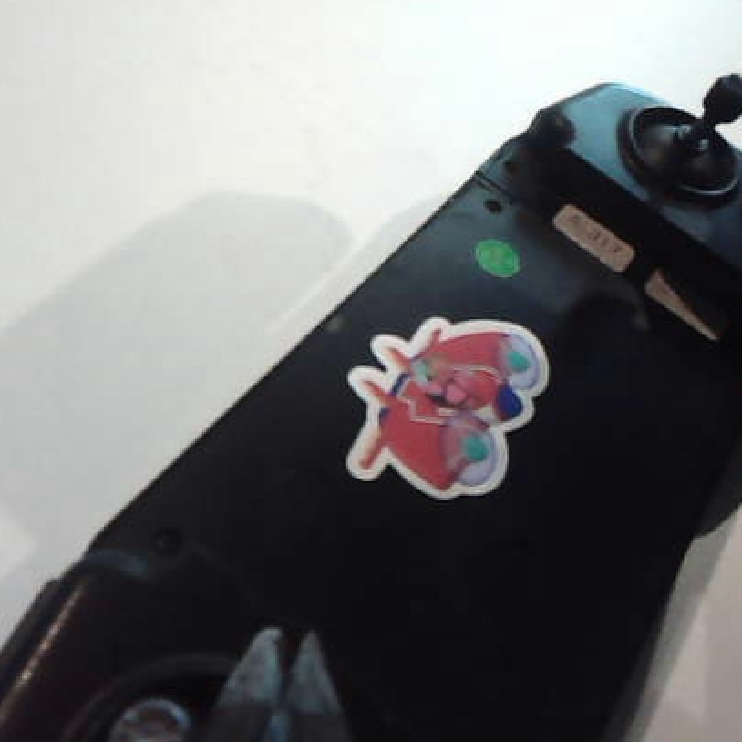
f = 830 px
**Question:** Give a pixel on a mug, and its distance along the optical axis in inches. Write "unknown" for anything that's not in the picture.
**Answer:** unknown

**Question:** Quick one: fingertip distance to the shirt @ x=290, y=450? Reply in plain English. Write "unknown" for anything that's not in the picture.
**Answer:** unknown

**Question:** does the sticker @ x=447, y=403 fall within 5 inches of gripper tips
(yes/no)
Write "unknown" for anything that's not in the picture.
**Answer:** Yes.

